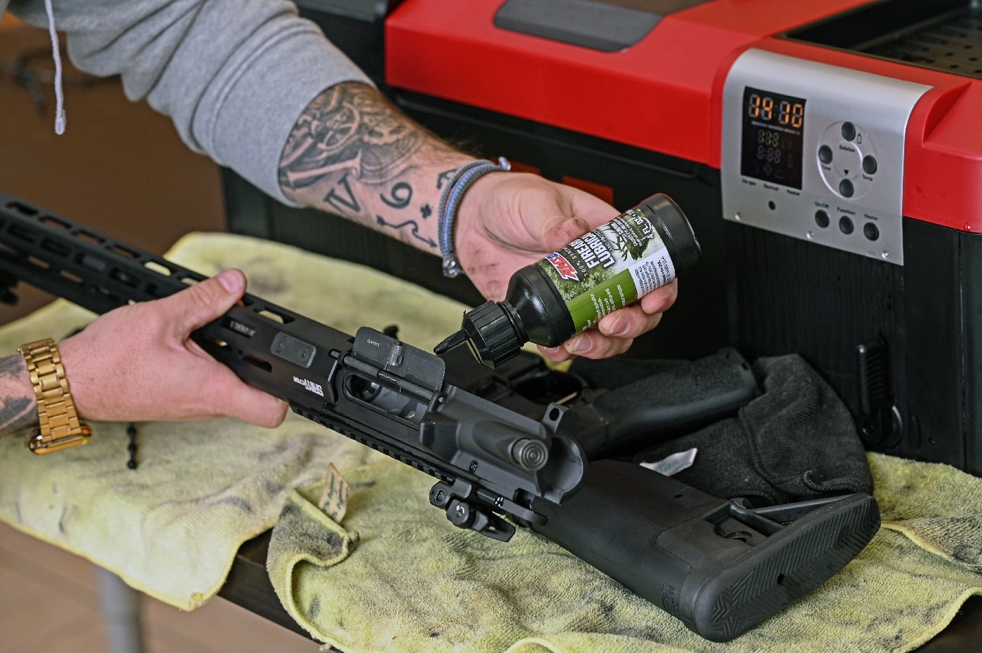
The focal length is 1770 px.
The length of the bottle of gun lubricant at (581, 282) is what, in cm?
It comes to about 14.6 cm.
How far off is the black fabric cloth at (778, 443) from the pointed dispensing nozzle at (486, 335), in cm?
They're about 19.4 cm apart.
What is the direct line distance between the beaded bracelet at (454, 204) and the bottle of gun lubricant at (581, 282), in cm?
Just about 20.1 cm.
